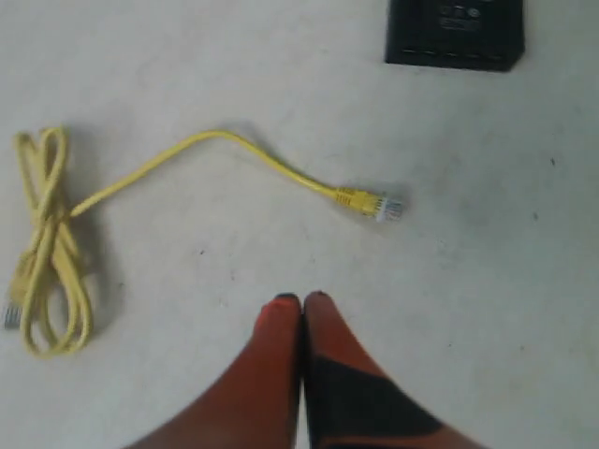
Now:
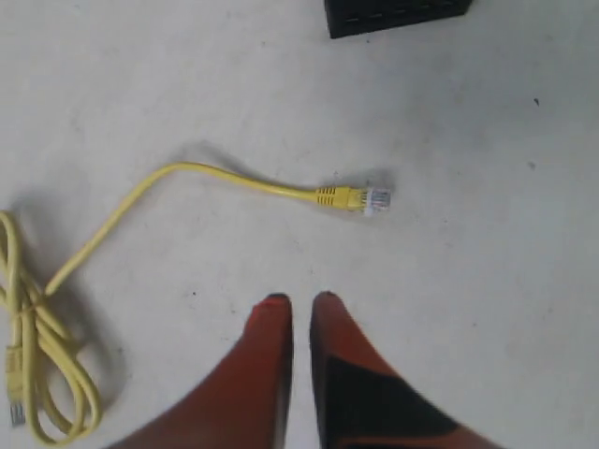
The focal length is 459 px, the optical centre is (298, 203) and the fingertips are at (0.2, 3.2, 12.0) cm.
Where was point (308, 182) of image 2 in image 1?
[331, 180]
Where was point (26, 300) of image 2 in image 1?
[54, 213]
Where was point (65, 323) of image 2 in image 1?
[80, 246]
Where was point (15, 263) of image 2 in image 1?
[56, 177]
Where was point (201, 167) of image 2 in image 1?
[240, 140]
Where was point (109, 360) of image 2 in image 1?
[108, 292]
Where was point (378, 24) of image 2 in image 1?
[430, 61]
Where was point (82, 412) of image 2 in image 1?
[72, 332]
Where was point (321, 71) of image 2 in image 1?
[368, 87]
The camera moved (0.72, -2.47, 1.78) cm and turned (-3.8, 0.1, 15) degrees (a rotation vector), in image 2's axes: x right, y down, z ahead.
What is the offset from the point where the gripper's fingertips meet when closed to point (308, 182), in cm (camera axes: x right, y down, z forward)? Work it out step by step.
In image 1: (331, 180)
Lens distortion: small
Without the rotation = (331, 180) rotated by (3.8, -0.1, -15) degrees = (319, 142)
Shift in y = 142 - 182 = -40 px
Pixels from centre = 142 - 203 = -61 px
Depth = (focal length * move down - pixels from centre * move ahead) / shift = (459 * (-2.47) - (-61) * 1.78) / (-40) = (-1133.73 - (-108.58)) / (-40) = -1025.15 / (-40) = 25.6 cm
Right of the camera = (x - centre x) * depth / focal length = (308 - 298) * 25.6 / 459 = 0.6 cm
Down from the camera = (y - centre y) * depth / focal length = (182 - 203) * 25.6 / 459 = -1.2 cm
Offset = (right, down, depth) - fingertips = (0.6, -1.2, 25.6) - (0.2, 3.2, 12.0) = (0.4, -4.4, 13.6) cm
Is that point where the fingertips would close? no
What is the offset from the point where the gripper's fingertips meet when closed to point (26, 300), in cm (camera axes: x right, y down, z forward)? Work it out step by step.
In image 1: (54, 213)
Lens distortion: small
Without the rotation = (54, 213) rotated by (3.8, -0.1, -15) degrees = (61, 246)
Shift in y = 246 - 300 = -54 px
Pixels from centre = 246 - 203 = 43 px
Depth = (focal length * move down - pixels from centre * move ahead) / shift = (459 * (-2.47) - 43 * 1.78) / (-54) = (-1133.73 - 76.54) / (-54) = -1210.27 / (-54) = 22.4 cm
Right of the camera ~ -13.1 cm
Down from the camera ~ 4.7 cm
Offset = (right, down, depth) - fingertips = (-13.1, 4.7, 22.4) - (0.2, 3.2, 12.0) = (-13.3, 1.5, 10.4) cm
Is that point where the fingertips would close? no
